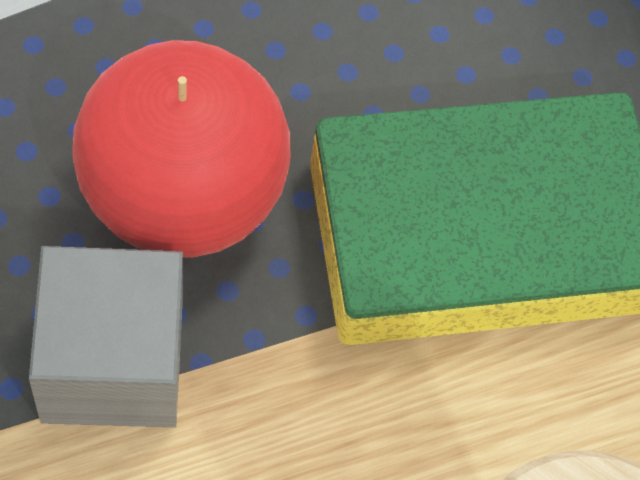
From the camera's point of view, how much farther is point (383,50) than point (226,59)?
A. 1.7 inches B. 3.0 inches
B.
How far is the sponge at (479,216) located from point (57,386)?
A. 11.2 inches B. 5.7 inches
B.
Distance of the block at (107,337) from the lens?
A. 17.3 inches B. 37.4 inches
A.
Tell me the distance from the camera to the sponge at (479,216).
A. 19.0 inches B. 41.2 inches
A.
What's the distance to point (148,349) from the camera position?
A. 17.3 inches B. 93.5 inches C. 30.3 inches D. 53.2 inches
A.
the depth at point (494,117)?
A. 9.2 inches B. 19.6 inches
B.
what is distance of point (57,386) to the camera
A. 17.3 inches B. 10.2 inches C. 3.5 inches D. 6.0 inches
A.
